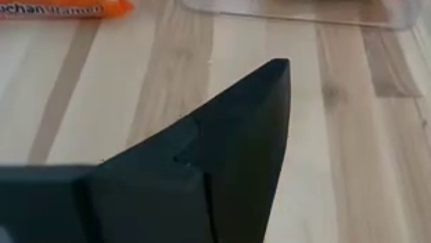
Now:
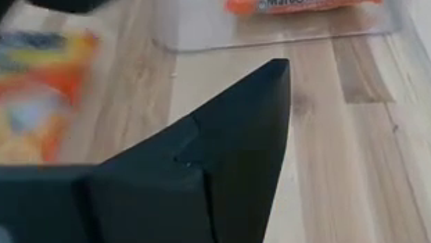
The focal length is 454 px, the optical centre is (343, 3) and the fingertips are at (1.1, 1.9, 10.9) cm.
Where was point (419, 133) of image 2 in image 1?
out of view
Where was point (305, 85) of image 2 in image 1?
[335, 75]
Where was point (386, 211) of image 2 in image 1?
[416, 206]
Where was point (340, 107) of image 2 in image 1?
[370, 100]
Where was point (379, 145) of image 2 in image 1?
[408, 140]
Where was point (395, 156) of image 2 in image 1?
[425, 152]
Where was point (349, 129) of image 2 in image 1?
[379, 123]
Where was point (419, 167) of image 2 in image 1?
out of view
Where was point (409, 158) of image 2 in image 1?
out of view
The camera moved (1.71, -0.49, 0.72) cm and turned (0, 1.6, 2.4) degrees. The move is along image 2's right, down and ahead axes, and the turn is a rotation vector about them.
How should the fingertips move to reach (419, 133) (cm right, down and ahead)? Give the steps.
In image 1: out of view, so can't triangulate
Depth ≈ 35.0 cm
Right of the camera = (x - centre x) × depth / focal length = (419 - 343) × 35.0 / 454 = 5.9 cm
Down from the camera = (y - centre y) × depth / focal length = (133 - 3) × 35.0 / 454 = 10.0 cm
From the fingertips = (right, down, depth) - fingertips = (5.9, 10.0, 35.0) - (1.1, 1.9, 10.9) = (4.8, 8.1, 24.1) cm
Between the fingers? no
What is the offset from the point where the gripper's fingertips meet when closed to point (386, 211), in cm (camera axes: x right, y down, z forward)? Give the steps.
In image 1: (416, 206)
Lens distortion: small
Corrected for the turn = (416, 206) rotated by (0, -1.6, -2.4) degrees = (411, 202)
Shift in x = 411 - 386 = 25 px
Pixels from centre = 411 - 343 = 68 px
Depth = (focal length × move right - pixels from centre × move ahead) / shift = (454 × 1.71 - 68 × 0.72) / 25 = (776.34 - 48.96) / 25 = 727.38 / 25 = 29.1 cm
Right of the camera = (x - centre x) × depth / focal length = (386 - 343) × 29.1 / 454 = 2.8 cm
Down from the camera = (y - centre y) × depth / focal length = (211 - 3) × 29.1 / 454 = 13.3 cm
From the fingertips = (right, down, depth) - fingertips = (2.8, 13.3, 29.1) - (1.1, 1.9, 10.9) = (1.7, 11.4, 18.2) cm
Between the fingers? no
